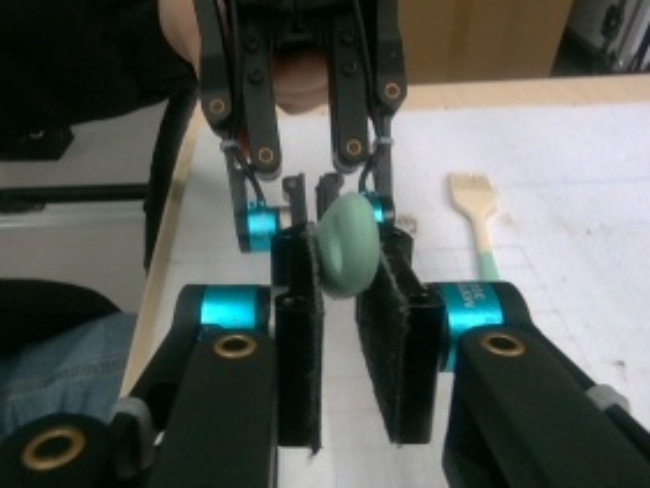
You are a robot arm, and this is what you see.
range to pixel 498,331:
8 centimeters
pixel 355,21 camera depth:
17 centimeters
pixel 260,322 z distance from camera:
9 centimeters
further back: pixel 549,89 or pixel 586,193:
Pixel 549,89
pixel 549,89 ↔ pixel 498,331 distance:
59 centimeters
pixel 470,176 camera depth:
41 centimeters
